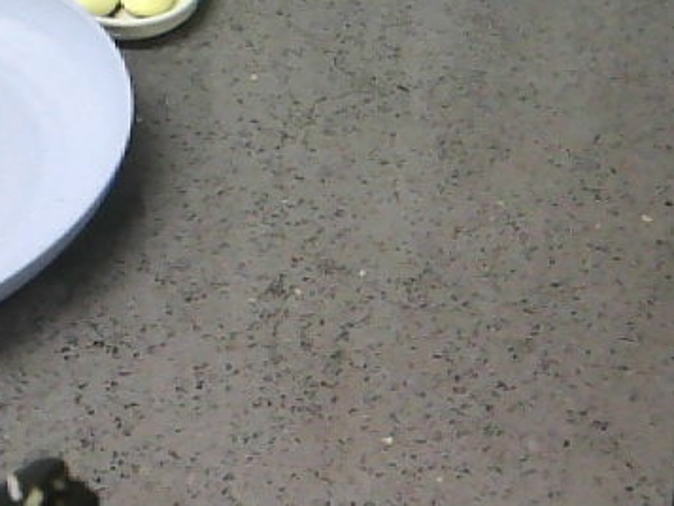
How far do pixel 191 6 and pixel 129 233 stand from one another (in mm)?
135

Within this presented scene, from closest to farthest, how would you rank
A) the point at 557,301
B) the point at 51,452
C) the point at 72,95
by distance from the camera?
the point at 51,452
the point at 557,301
the point at 72,95

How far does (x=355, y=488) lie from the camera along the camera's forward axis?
0.28 m

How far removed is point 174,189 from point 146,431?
0.362 feet

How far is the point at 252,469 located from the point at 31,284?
0.11 meters

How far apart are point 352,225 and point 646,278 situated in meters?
0.11

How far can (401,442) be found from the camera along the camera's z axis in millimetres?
295

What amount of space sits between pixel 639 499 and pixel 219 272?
161 mm

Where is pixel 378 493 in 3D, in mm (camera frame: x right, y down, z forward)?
(13, 73, 282)

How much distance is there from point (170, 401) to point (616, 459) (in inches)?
5.68

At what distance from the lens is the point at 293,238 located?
0.35m

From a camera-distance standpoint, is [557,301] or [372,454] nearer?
[372,454]

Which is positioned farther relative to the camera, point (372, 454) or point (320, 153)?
point (320, 153)

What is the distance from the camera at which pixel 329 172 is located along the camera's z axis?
379mm

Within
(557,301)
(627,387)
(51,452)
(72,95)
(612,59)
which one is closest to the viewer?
(51,452)

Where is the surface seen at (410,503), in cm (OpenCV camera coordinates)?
(2.2, 7.6, 28.0)

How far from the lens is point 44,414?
0.965 feet

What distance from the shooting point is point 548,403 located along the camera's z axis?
0.31 meters

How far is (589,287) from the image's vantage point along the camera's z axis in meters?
0.34

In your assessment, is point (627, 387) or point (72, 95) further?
point (72, 95)

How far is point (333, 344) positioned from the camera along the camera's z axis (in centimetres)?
32.0

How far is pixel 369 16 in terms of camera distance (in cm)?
45.7

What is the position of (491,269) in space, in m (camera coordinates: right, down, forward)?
(0.058, 0.006, 0.349)
